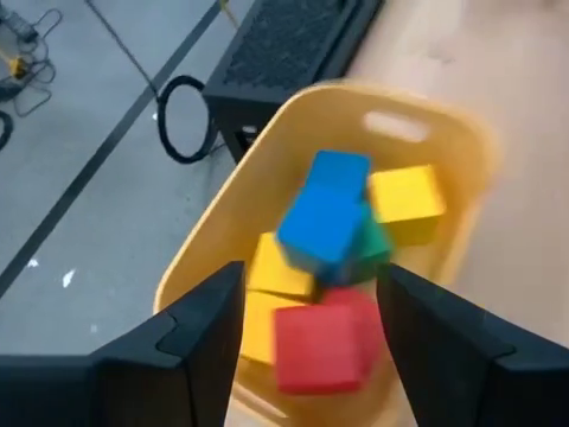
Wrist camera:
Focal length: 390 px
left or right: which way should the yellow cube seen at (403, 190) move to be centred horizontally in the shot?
Left
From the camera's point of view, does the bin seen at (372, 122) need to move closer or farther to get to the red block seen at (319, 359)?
Closer
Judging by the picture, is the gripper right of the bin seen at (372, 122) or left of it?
Left
